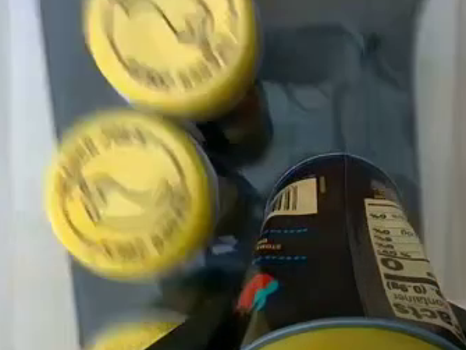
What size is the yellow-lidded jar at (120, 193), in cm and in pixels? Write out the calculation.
True size ≈ 4.9 cm
Opposite edges: (48, 175), (214, 217)
Apparent size = √((214 − 48)² + (217 − 175)²) = 171 px
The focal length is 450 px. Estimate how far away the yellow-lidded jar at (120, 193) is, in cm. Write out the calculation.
Distance from the camera = focal length × true size ÷ apparent size = 450 × 4.9 ÷ 171 = 12.9 cm
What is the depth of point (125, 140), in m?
0.130
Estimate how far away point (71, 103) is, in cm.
23.7
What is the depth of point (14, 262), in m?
0.244
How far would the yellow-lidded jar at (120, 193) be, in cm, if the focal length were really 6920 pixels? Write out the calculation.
Distance from the camera = focal length × true size ÷ apparent size = 6920 × 4.9 ÷ 171 = 198.3 cm
